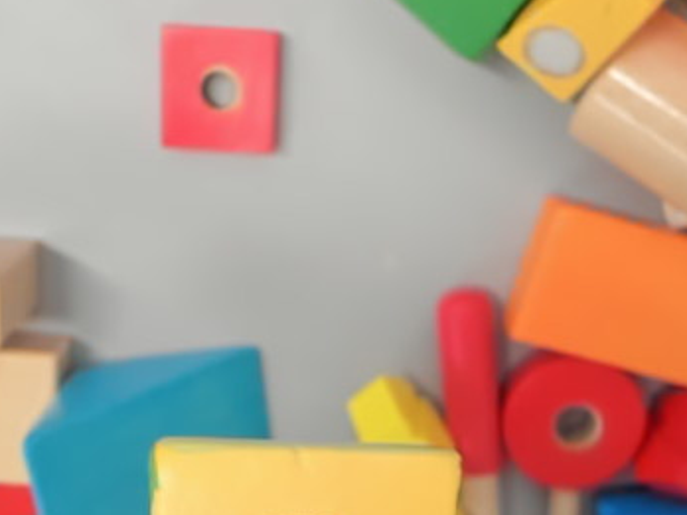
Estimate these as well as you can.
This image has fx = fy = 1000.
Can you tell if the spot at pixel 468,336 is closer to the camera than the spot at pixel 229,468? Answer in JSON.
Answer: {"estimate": false}
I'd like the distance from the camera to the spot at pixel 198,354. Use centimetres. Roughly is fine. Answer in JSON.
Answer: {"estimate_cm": 33}
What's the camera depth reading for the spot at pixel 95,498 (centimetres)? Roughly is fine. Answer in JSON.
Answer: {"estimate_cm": 29}
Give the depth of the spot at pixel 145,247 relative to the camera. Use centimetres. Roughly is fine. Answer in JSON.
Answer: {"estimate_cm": 32}
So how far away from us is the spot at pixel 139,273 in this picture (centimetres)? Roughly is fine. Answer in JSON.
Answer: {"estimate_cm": 33}
